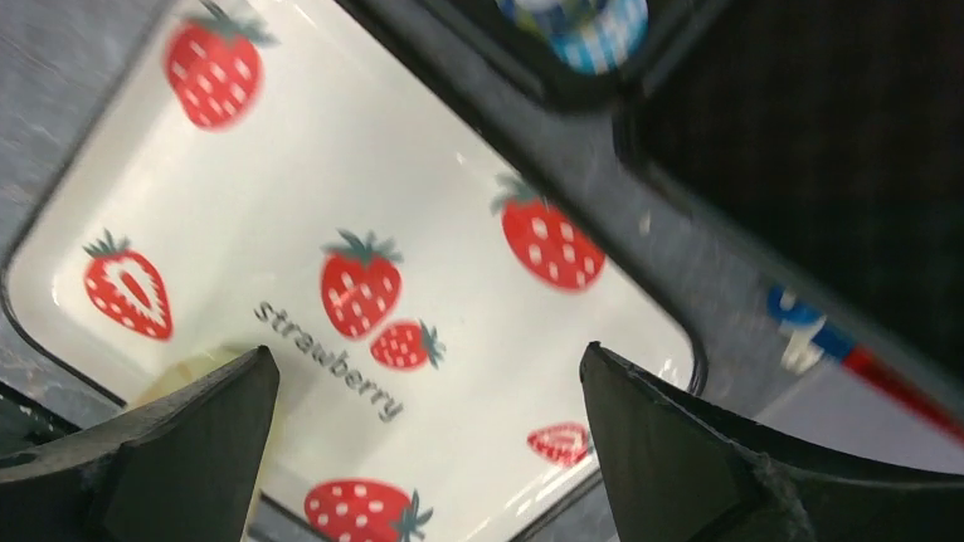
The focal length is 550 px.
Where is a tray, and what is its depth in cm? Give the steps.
Pixel: (428, 420)
Endpoints: (112, 103), (547, 509)
Size in pixels = √((547 - 112)² + (509 - 103)²) = 595 px
True size ≈ 35.4 cm
Depth = focal length · true size / size in pixels = 550 · 35.4 / 595 = 32.7 cm
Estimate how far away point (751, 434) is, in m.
0.09
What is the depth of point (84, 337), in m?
0.32
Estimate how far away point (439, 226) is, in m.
0.30
